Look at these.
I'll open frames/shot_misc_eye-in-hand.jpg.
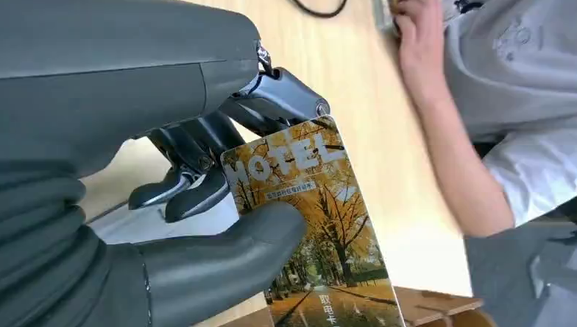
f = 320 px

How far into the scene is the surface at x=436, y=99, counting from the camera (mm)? Roughly 420 millimetres.
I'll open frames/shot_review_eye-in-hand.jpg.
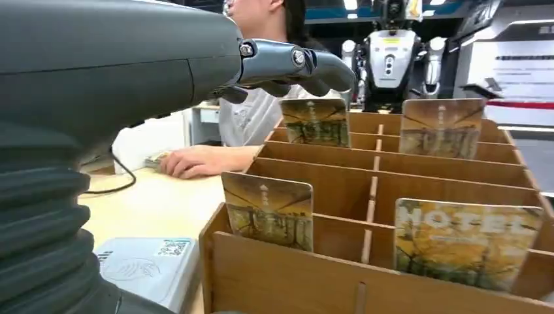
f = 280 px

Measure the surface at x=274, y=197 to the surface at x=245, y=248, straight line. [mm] Roughly 43 millimetres.
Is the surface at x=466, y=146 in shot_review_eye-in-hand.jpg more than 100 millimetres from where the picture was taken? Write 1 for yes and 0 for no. 1
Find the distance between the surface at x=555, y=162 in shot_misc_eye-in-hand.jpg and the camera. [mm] Roughly 405 millimetres.
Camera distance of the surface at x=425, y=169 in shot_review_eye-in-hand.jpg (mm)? Roughly 224 millimetres.
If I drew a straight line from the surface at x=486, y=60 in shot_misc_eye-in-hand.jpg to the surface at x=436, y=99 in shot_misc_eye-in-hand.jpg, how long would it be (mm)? Roughly 152 millimetres.
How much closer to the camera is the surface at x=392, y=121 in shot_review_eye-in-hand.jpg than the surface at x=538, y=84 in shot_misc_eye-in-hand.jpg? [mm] 161 millimetres.
